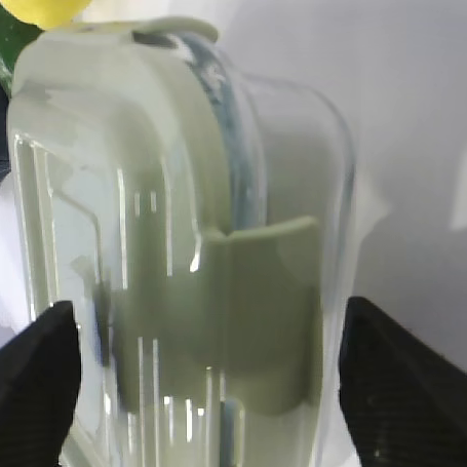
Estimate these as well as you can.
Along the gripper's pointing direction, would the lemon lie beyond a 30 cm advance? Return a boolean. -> false
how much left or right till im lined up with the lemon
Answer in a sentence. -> It comes to 5.6 cm left.
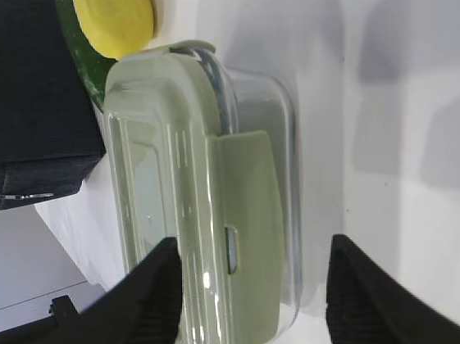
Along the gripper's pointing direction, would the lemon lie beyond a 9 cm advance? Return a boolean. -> true
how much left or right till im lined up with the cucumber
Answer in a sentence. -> It comes to 11.1 cm left.
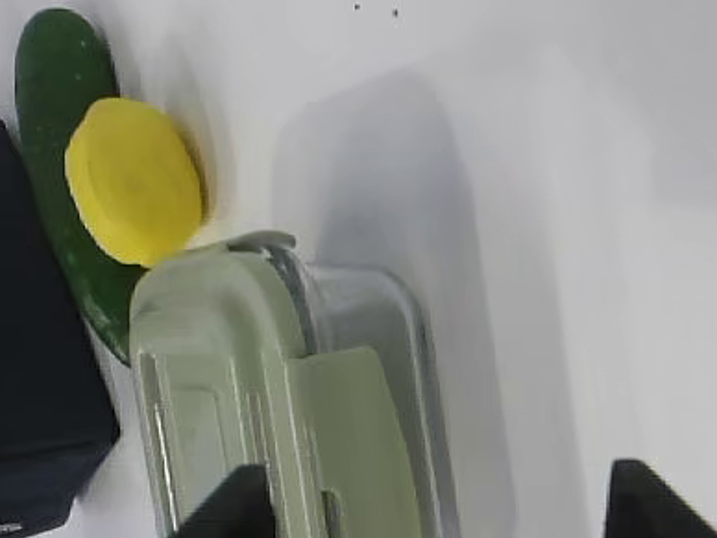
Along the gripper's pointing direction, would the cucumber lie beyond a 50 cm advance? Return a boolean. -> false
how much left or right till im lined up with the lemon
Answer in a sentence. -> It comes to 10.6 cm left.
